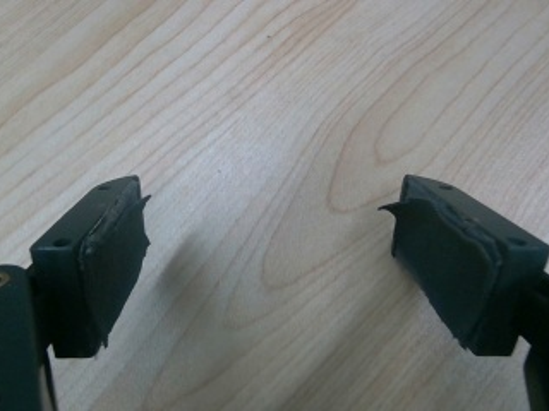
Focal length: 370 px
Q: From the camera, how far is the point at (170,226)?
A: Maybe 11.5 centimetres.
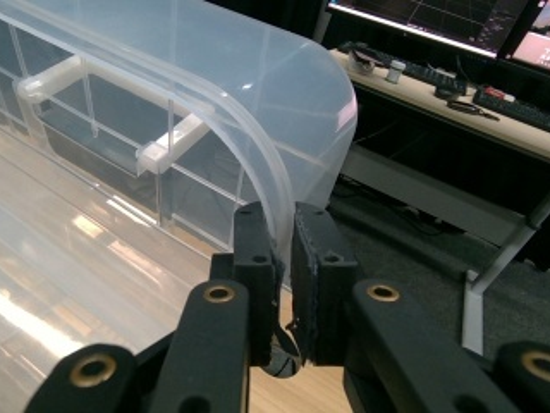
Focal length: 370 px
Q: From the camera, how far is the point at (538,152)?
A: Maybe 91.4 centimetres.
